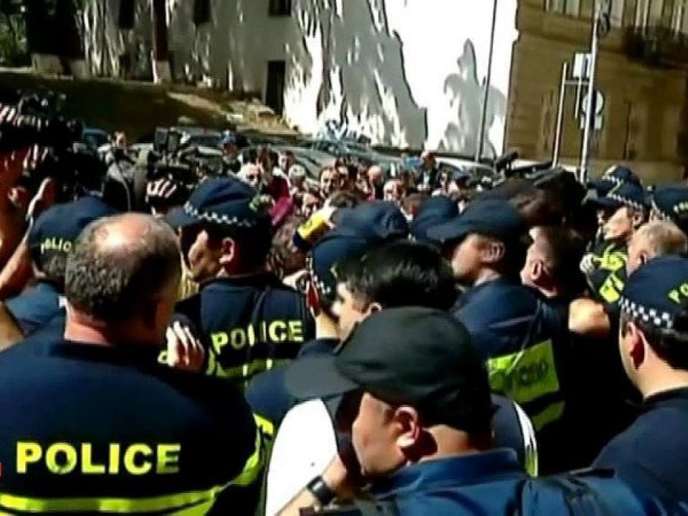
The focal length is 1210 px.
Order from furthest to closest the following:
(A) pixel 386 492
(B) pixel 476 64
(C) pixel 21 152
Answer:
(B) pixel 476 64 → (C) pixel 21 152 → (A) pixel 386 492

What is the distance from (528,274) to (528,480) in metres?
2.40

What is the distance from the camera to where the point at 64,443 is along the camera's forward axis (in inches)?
104

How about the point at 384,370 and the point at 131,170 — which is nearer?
the point at 384,370

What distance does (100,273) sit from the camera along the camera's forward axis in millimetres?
2765

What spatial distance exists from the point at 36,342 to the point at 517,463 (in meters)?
1.23

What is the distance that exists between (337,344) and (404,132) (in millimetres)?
29115

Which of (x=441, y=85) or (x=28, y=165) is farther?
(x=441, y=85)

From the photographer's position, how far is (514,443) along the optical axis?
301 centimetres

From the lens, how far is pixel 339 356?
2.37m

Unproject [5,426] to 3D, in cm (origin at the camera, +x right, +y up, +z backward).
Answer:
(-74, -37, -265)

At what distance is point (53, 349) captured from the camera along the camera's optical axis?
108 inches

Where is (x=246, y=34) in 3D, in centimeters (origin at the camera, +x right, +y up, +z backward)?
(-292, 673, -3629)

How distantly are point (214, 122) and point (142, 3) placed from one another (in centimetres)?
792

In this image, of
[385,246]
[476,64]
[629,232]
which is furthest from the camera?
[476,64]

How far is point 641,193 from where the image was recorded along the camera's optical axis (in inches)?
311

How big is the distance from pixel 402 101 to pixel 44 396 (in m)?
30.4

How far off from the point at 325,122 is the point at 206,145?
16117mm

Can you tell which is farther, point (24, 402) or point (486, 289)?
point (486, 289)

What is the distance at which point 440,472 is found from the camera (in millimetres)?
2172

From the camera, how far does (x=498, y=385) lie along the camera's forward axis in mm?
3958

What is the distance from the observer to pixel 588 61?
18.7 m

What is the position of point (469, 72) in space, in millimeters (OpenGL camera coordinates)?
(3261, 4850, -31479)
